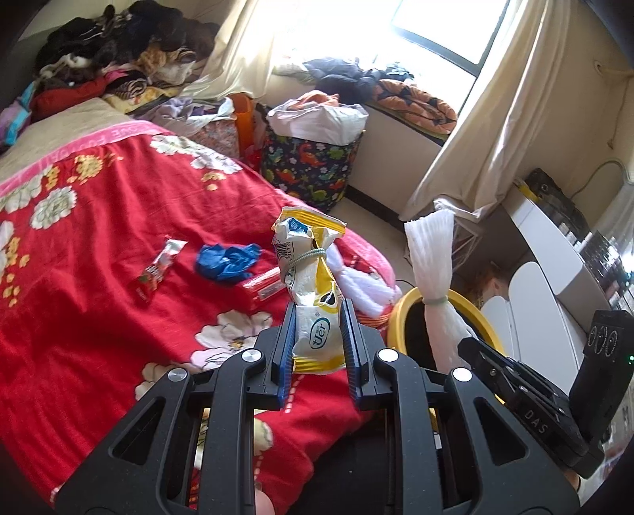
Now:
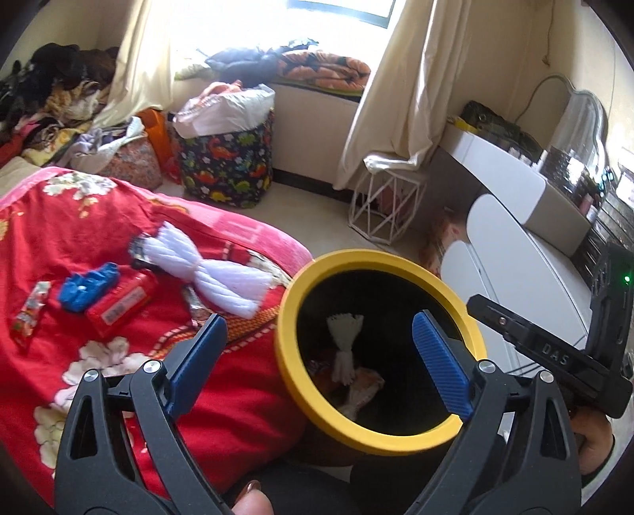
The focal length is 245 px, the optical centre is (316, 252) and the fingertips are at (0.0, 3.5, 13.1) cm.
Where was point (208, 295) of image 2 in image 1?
[351, 296]
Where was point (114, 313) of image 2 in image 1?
[268, 292]
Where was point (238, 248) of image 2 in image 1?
[362, 262]
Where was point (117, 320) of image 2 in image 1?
[268, 298]
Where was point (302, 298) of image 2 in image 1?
[406, 313]
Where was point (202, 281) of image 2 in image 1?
[346, 283]
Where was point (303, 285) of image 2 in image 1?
[408, 303]
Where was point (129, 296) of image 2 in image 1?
[280, 280]
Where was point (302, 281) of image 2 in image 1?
[408, 301]
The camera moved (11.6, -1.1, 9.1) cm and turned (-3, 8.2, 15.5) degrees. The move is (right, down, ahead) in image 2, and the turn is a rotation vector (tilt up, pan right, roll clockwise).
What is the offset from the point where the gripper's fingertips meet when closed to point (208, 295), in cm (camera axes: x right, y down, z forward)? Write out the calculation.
Match in image 1: (351, 296)
Lens distortion: too large to triangulate
Depth ≈ 22.0 cm
Right of the camera ≈ -10.6 cm
Down from the camera ≈ 4.3 cm
From the fingertips = (right, down, depth) − fingertips = (-10.6, 4.3, 22.0) − (0.0, 3.5, 13.1) = (-10.6, 0.8, 8.9) cm
Would closing now pinch that exact spot? no
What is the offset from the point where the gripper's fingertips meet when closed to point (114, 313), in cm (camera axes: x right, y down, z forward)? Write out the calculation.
Match in image 1: (268, 292)
Lens distortion: too large to triangulate
Depth ≈ 16.9 cm
Right of the camera ≈ -19.4 cm
Down from the camera ≈ 5.9 cm
From the fingertips = (right, down, depth) − fingertips = (-19.4, 5.9, 16.9) − (0.0, 3.5, 13.1) = (-19.4, 2.4, 3.8) cm
Would closing now pinch that exact spot? no
